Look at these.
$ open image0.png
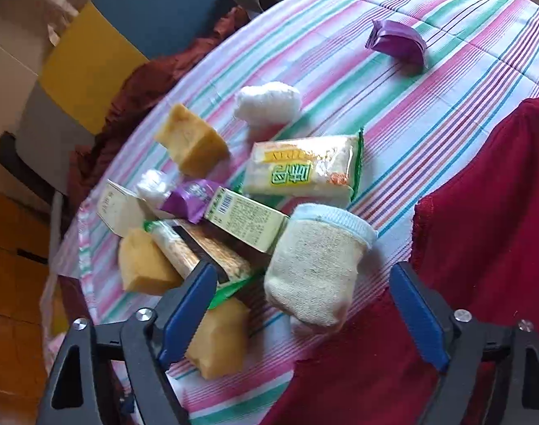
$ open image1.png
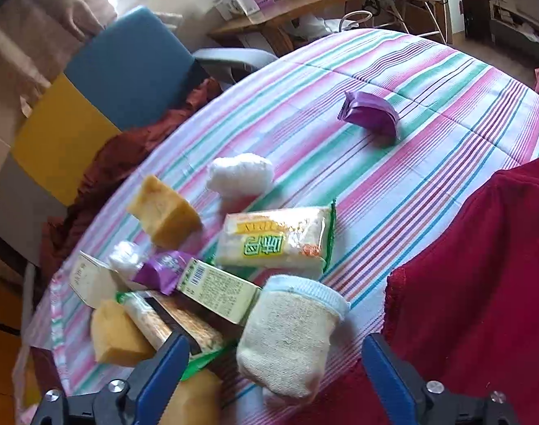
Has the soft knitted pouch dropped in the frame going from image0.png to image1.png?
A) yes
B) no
A) yes

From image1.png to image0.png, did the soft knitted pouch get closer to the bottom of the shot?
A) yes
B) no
B) no

